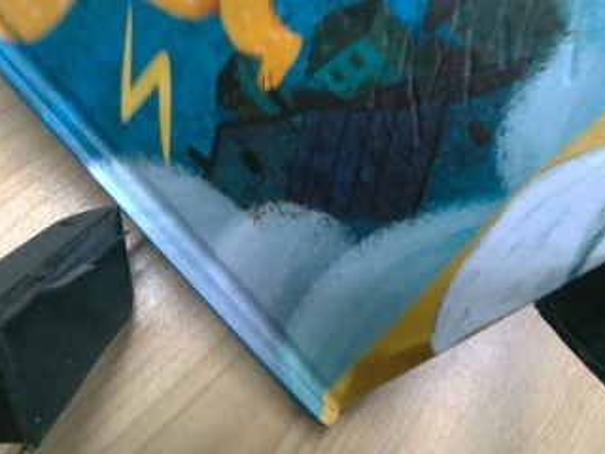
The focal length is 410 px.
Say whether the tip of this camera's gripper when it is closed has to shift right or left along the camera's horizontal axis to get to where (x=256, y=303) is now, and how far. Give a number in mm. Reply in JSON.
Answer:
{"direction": "left", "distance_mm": 22}

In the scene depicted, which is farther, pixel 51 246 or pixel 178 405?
pixel 178 405

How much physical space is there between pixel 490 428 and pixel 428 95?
89mm

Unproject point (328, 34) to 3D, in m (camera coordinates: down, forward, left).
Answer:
(-0.034, 0.072, -0.005)

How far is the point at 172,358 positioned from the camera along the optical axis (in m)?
0.093

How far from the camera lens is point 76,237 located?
0.227 ft

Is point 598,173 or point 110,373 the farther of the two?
point 110,373

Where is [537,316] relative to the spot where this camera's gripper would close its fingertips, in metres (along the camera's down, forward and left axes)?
(0.021, 0.011, -0.060)

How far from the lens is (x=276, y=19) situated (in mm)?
75

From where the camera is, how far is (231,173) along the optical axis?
0.077 m

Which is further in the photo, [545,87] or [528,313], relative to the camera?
[528,313]

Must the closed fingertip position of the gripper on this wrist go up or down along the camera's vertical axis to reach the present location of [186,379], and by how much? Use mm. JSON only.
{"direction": "down", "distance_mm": 28}

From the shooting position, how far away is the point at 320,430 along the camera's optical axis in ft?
0.314

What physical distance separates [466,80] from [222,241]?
0.195ft

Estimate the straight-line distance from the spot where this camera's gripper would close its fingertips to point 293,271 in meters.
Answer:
0.027

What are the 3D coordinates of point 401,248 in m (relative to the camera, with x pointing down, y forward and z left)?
(0.004, 0.081, -0.020)

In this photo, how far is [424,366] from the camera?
0.356ft

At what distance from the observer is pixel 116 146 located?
0.097 metres

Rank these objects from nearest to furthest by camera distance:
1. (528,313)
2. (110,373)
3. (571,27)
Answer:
(571,27), (110,373), (528,313)

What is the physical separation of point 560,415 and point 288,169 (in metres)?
0.106

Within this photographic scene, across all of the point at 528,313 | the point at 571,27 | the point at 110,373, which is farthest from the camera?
the point at 528,313

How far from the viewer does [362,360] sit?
90 millimetres

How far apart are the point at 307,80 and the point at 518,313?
3.79 inches

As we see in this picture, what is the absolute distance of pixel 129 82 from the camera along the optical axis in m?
0.089

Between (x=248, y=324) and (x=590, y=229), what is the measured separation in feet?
0.233

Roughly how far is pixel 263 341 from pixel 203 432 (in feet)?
0.076

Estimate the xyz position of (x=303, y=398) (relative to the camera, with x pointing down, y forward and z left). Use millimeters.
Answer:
(39, 93, 0)
